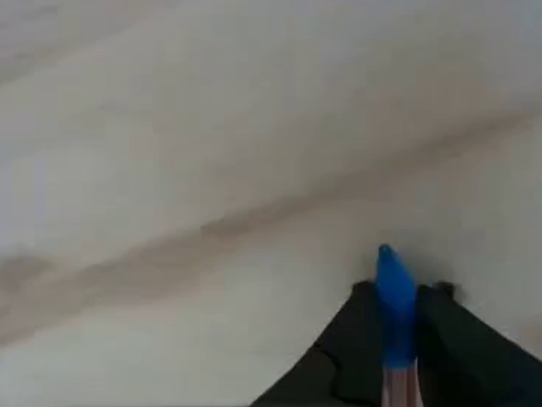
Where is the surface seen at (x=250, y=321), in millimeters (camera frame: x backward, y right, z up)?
(-123, -5, -30)

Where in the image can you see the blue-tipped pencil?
(391, 314)

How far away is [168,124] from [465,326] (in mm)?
76

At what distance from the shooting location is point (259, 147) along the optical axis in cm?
11.0

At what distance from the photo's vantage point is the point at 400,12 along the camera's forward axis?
95 mm

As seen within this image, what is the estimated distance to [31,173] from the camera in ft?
0.409

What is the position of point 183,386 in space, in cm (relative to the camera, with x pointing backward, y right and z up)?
(-13.3, -2.3, -5.0)

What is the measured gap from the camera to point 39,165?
4.87 inches

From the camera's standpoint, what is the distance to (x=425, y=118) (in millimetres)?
99

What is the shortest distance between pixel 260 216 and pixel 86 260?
1.84 inches

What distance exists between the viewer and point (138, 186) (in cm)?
11.9

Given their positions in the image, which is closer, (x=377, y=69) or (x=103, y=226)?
(x=377, y=69)

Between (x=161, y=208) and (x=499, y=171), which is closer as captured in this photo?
(x=499, y=171)

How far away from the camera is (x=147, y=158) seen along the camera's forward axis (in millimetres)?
117

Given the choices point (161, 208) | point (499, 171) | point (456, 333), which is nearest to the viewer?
point (456, 333)

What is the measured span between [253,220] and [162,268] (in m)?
0.027

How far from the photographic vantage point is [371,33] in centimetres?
9.7

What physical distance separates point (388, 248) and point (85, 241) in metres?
0.075
